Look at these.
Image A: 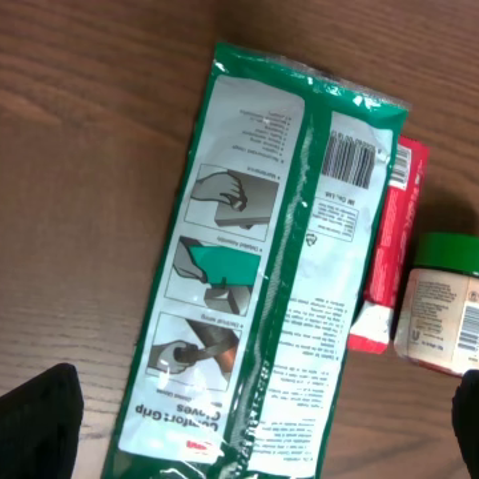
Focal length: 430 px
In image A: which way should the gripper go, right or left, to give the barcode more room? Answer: left
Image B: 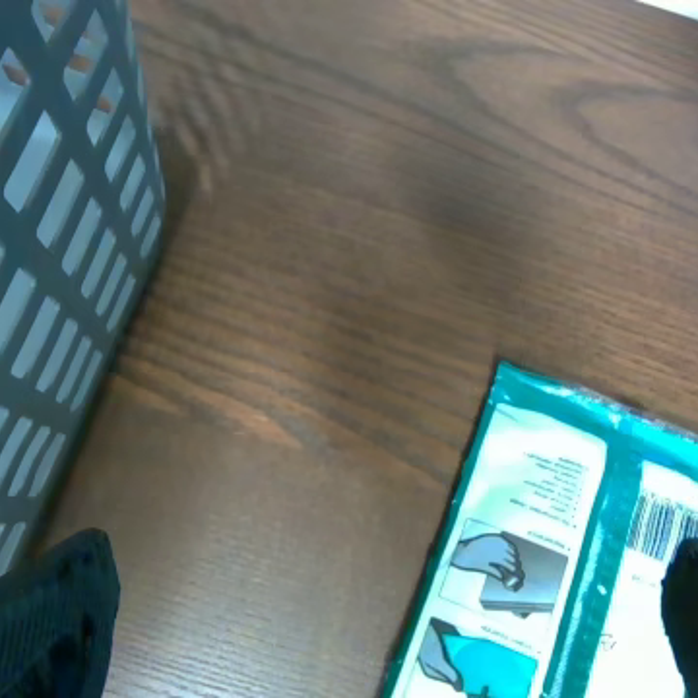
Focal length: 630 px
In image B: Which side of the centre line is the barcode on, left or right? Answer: right
